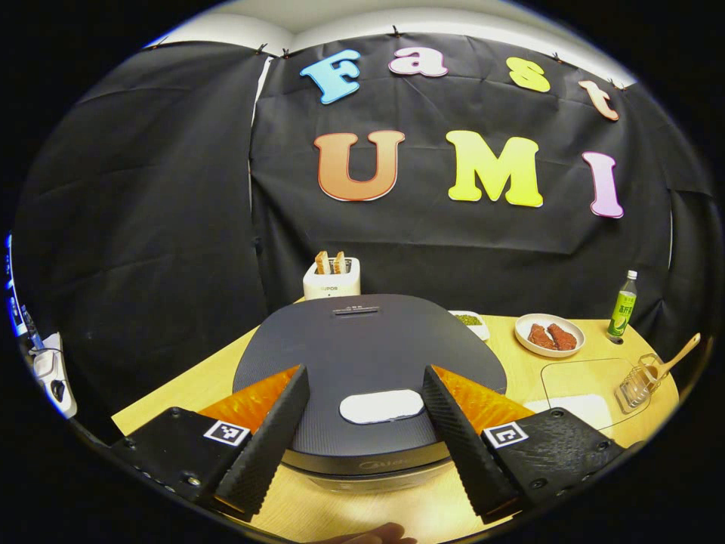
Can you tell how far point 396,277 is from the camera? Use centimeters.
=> 81.0 cm
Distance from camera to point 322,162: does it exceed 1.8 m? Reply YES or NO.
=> NO
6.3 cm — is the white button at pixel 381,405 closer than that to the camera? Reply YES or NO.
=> NO
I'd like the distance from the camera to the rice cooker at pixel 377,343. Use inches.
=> 7.9 in
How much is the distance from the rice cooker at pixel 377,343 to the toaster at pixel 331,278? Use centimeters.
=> 34.2 cm
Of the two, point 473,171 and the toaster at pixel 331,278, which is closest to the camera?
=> the toaster at pixel 331,278
